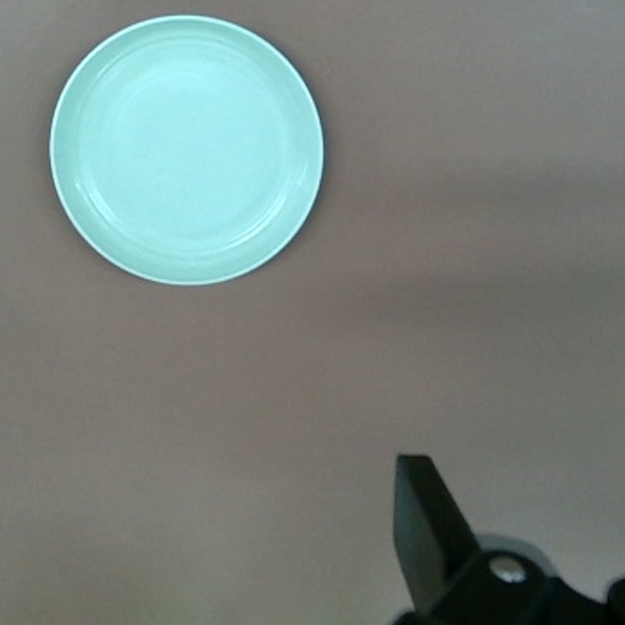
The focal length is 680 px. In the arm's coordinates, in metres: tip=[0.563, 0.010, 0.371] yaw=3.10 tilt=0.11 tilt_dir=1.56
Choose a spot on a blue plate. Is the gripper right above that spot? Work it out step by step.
Blue plate: at (190, 141)
Spot straight below the gripper: (225, 193)
Error right in the picture ≈ -0.025 m
Error up in the picture ≈ 0.041 m
Picture right, in the arm's axes = (cos(yaw), sin(yaw)) = (cos(3.10), sin(3.10)) = (-0.999, 0.042)
Picture up, in the arm's axes = (-sin(yaw), cos(yaw)) = (-0.042, -0.999)
Move = error right × picture right + error up × picture up = -0.025 × (-0.999, 0.042) + 0.041 × (-0.042, -0.999) = (0.023, -0.042) m
Goal = tip + move = (0.563, 0.010) + (0.023, -0.042) = (0.586, -0.032) m
Distance to move = √(0.023² + (-0.042)²) = 0.048 m
Lined up (within 0.02 m)? 0.048 ≥ 0.02, so no
